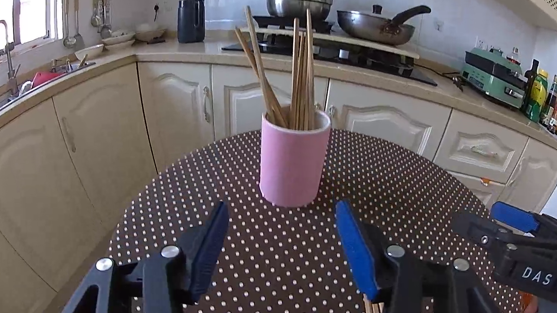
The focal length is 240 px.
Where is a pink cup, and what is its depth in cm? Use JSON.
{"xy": [293, 156], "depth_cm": 25.7}
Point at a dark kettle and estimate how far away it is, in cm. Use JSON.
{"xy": [190, 15], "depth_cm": 94.8}
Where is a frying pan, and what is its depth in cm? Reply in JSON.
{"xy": [376, 28], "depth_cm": 68.7}
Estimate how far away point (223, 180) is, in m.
0.331
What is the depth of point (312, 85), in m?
0.297
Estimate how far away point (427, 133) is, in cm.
65.3
